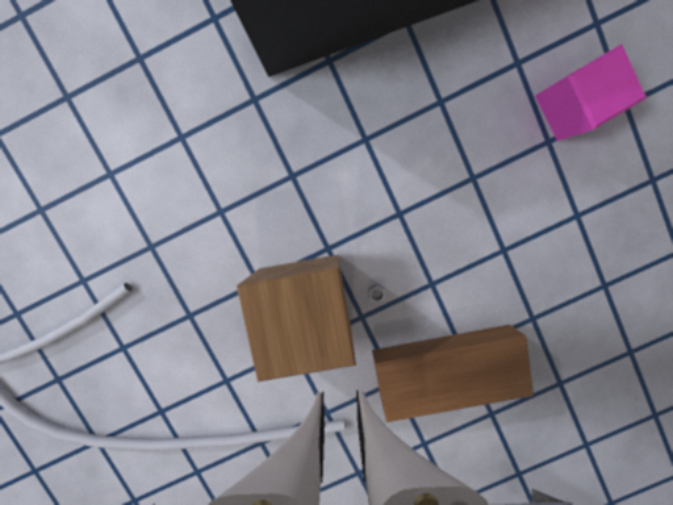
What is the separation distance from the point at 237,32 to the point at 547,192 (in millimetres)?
193

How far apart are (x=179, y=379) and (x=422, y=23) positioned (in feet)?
0.809

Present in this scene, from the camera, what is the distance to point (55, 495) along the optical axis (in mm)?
207

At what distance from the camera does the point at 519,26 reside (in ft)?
0.570

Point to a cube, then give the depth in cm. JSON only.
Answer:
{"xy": [592, 95], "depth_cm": 15.1}

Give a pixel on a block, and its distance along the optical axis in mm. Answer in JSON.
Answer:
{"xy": [297, 318], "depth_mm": 145}

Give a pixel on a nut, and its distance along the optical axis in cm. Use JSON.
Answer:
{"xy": [379, 299], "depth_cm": 18.8}

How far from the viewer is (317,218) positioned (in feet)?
0.610

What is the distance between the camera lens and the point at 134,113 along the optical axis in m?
0.178

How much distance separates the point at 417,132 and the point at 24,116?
217mm

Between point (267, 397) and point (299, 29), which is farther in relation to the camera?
point (267, 397)

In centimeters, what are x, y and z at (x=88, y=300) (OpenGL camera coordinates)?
(-14.6, -2.8, -19.1)

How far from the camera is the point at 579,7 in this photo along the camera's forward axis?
0.567 ft

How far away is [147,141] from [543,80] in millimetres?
221

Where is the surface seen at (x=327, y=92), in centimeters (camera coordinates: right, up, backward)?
(-0.5, 8.7, -17.7)

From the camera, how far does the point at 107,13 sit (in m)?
0.172

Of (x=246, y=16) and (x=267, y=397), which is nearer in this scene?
(x=246, y=16)

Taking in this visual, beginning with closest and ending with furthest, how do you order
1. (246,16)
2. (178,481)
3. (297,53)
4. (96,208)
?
(246,16)
(297,53)
(96,208)
(178,481)

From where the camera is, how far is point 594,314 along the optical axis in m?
0.194

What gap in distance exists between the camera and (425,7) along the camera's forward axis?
159 mm
